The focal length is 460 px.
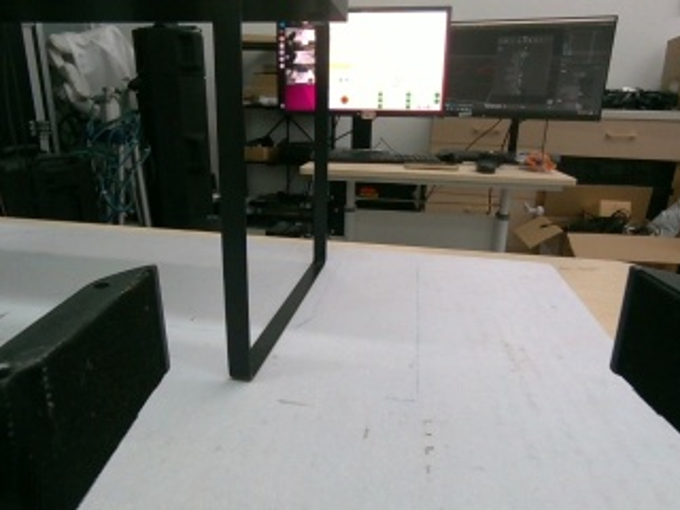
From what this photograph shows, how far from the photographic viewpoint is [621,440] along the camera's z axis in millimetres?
203

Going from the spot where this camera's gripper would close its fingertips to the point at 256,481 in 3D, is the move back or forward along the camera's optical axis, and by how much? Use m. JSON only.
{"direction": "forward", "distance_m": 0.066}

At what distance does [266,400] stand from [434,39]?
1.60 m

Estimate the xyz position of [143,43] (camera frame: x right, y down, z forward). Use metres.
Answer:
(-0.985, -1.061, 2.312)

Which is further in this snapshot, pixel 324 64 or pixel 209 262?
pixel 209 262

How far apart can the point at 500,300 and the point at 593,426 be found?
0.479 ft

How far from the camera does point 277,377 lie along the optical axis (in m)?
0.24

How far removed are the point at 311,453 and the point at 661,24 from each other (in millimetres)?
3271

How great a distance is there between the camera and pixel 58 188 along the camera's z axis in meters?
1.90

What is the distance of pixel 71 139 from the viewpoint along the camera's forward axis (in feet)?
8.35

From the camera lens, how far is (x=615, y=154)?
2267 millimetres

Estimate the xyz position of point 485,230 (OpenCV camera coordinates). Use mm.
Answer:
(556, -93, 1756)

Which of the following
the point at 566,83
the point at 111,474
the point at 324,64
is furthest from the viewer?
the point at 566,83

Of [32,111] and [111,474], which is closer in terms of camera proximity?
[111,474]

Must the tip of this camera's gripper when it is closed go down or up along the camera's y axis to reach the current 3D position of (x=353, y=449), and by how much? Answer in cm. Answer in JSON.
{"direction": "down", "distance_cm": 7.6}

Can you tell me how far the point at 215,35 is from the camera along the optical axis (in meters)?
0.19

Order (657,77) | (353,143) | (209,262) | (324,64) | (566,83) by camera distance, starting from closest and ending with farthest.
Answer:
(324,64) < (209,262) < (566,83) < (353,143) < (657,77)

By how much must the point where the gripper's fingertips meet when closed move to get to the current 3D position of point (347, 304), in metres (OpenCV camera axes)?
(-0.005, 0.030, 0.226)

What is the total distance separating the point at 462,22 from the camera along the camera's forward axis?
1.59 m

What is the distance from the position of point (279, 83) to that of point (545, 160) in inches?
37.68

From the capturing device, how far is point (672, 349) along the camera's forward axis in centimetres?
7.9

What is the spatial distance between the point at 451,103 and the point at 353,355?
1575mm

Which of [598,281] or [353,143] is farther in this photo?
[353,143]

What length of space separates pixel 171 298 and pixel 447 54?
151.3 cm

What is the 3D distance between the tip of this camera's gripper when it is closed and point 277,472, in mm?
111

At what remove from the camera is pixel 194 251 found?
0.45 meters

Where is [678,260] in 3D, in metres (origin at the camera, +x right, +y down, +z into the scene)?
(1.439, 0.023, 1.927)
